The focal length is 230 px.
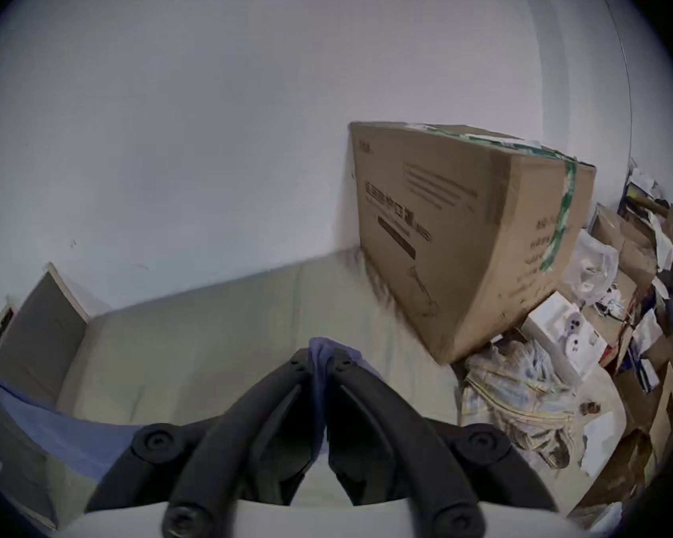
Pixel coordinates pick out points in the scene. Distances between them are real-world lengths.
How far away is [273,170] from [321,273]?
1.358 ft

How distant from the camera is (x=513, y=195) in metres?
0.259

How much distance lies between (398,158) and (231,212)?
58.2 centimetres

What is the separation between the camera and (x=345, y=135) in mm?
700

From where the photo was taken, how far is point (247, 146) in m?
0.622

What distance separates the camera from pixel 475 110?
74.5 centimetres

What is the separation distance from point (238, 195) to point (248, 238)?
6.79 inches

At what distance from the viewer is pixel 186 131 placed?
1.696 feet

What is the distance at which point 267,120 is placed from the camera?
0.593m

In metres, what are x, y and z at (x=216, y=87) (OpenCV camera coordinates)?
(-0.359, -0.553, 0.470)

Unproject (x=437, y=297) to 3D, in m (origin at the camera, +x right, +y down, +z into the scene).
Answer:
(0.235, 0.067, 0.490)

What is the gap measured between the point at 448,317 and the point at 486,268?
0.166m

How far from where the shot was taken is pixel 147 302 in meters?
0.779

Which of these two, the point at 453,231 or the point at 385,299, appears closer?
the point at 453,231

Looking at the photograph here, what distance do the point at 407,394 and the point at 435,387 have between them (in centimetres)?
7.4

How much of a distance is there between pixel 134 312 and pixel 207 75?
0.996m

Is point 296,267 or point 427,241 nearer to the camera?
point 427,241

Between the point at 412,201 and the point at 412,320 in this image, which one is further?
the point at 412,320

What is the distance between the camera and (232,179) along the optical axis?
2.187ft

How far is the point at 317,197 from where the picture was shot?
0.809 meters

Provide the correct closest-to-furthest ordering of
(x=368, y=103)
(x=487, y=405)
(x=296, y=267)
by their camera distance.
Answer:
1. (x=487, y=405)
2. (x=368, y=103)
3. (x=296, y=267)

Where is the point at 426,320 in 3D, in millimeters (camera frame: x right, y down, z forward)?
(237, 137, 559)

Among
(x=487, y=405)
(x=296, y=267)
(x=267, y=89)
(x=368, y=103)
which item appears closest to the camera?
(x=487, y=405)
